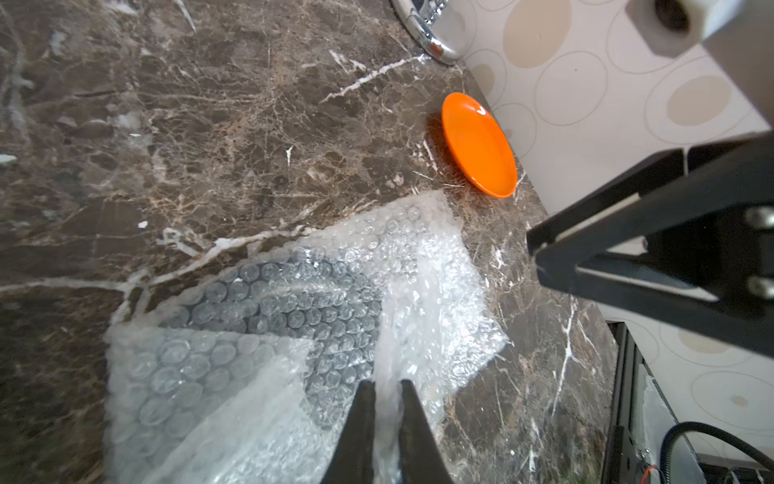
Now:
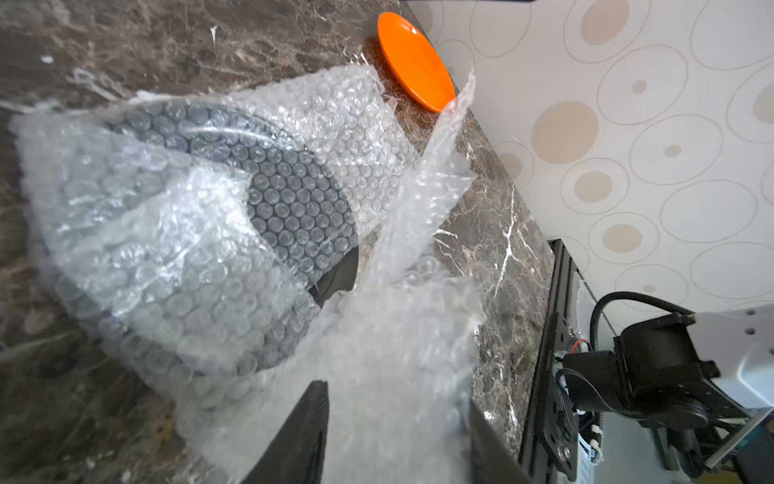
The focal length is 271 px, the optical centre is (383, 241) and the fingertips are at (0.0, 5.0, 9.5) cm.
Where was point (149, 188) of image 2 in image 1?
[216, 387]
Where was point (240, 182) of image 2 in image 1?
[299, 355]
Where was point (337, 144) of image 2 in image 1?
[400, 278]
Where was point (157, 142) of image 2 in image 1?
[230, 324]
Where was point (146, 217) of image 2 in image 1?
[210, 433]
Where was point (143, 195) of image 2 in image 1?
[210, 399]
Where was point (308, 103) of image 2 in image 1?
[376, 240]
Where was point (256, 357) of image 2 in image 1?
out of view
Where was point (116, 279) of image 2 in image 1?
out of view
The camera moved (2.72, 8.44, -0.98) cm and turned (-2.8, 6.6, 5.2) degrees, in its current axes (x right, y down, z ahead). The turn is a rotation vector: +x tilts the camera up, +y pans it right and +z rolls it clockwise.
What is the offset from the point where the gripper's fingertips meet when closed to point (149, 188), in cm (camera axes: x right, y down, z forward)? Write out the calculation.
In image 1: (216, 387)
Lens distortion: small
With the camera's turn undone = (216, 387) rotated by (2.8, -6.6, -5.2) degrees = (190, 398)
Parallax in y = 398 - 188 = 210 px
Pixels from centre = 398 - 241 = 157 px
Depth = (focal length · move down - pixels from centre · move ahead) / parallax = (271 · 8.44 - 157 · (-0.98)) / 210 = (2287.24 - (-153.86)) / 210 = 2441.1 / 210 = 11.6 cm
Right of the camera ≈ -10.0 cm
Down from the camera ≈ -2.1 cm
From the fingertips = (right, down, depth) - fingertips = (-10.0, -2.1, 11.6) - (0.0, 5.0, 9.5) = (-10.0, -7.1, 2.1) cm
Would closing now pinch that exact spot? no
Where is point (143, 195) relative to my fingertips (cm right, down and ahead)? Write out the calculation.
In image 1: (210, 399)
Lens distortion: small
With the camera's turn undone = (210, 399) rotated by (2.8, -6.6, -5.2) degrees = (184, 411)
Parallax in y = 411 - 195 = 216 px
Pixels from centre = 411 - 241 = 170 px
Depth = (focal length · move down - pixels from centre · move ahead) / parallax = (271 · 8.44 - 170 · (-0.98)) / 216 = (2287.24 - (-166.6)) / 216 = 2453.84 / 216 = 11.4 cm
Right of the camera = (x - centre x) · depth / focal length = (143 - 383) · 11.4 / 271 = -10.1 cm
Down from the camera = (y - centre y) · depth / focal length = (195 - 241) · 11.4 / 271 = -1.9 cm
From the fingertips = (right, down, depth) - fingertips = (-10.1, -1.9, 11.4) - (0.0, 5.0, 9.5) = (-10.1, -6.9, 1.9) cm
Would closing now pinch that exact spot? no
